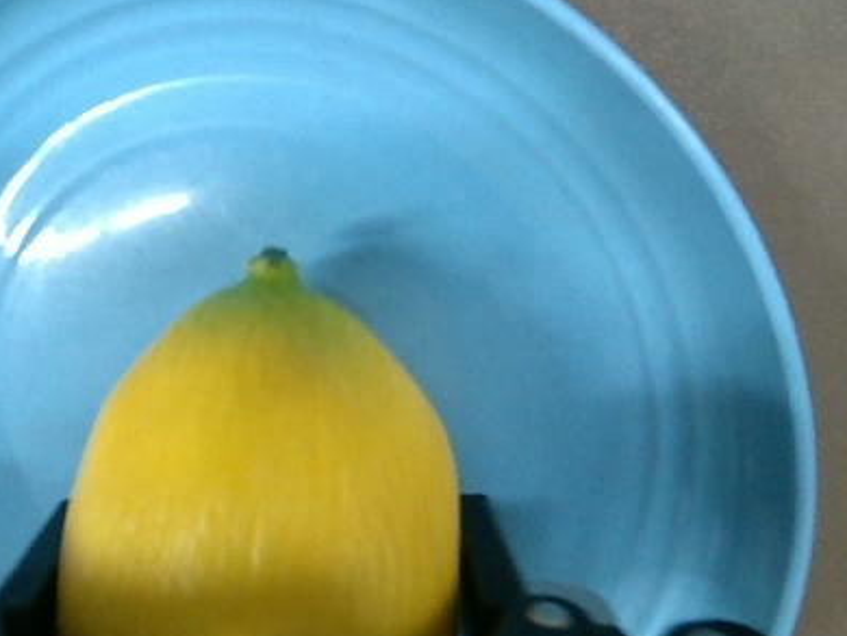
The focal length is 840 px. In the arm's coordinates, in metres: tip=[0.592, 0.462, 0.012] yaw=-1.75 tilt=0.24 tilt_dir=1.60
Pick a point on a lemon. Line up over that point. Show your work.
Lemon: at (261, 552)
Spot straight below the gripper: (292, 496)
Error right in the picture ~ 0.015 m (as if seen from straight overhead; perspective puts the point's pixel left of the landing spot)
Error up in the picture ~ 0.028 m (as if seen from straight overhead; perspective puts the point's pixel below the landing spot)
Picture right, in the arm's axes = (cos(yaw), sin(yaw)) = (cos(-1.75), sin(-1.75)) = (-0.178, -0.984)
Picture up, in the arm's axes = (-sin(yaw), cos(yaw)) = (0.984, -0.178)
Move = error right * picture right + error up * picture up = 0.015 * (-0.178, -0.984) + 0.028 * (0.984, -0.178) = (0.025, -0.020) m
New position = tip + move = (0.592, 0.462) + (0.025, -0.020) = (0.617, 0.442) m
Distance to move = sqrt(0.025**2 + (-0.020)**2) = 0.032 m
Lined up before moving (within 0.02 m)? 0.032 >= 0.02, so no
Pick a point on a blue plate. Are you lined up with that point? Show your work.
Blue plate: at (144, 87)
Spot straight below the gripper: (292, 496)
Error right in the picture ~ -0.023 m
Error up in the picture ~ 0.084 m
Picture right, in the arm's axes = (cos(yaw), sin(yaw)) = (cos(-1.75), sin(-1.75)) = (-0.178, -0.984)
Picture up, in the arm's axes = (-sin(yaw), cos(yaw)) = (0.984, -0.178)
Move = error right * picture right + error up * picture up = -0.023 * (-0.178, -0.984) + 0.084 * (0.984, -0.178) = (0.087, 0.008) m
New position = tip + move = (0.592, 0.462) + (0.087, 0.008) = (0.679, 0.470) m
Distance to move = sqrt(0.087**2 + 0.008**2) = 0.087 m
Lined up (within 0.02 m)? 0.087 >= 0.02, so no
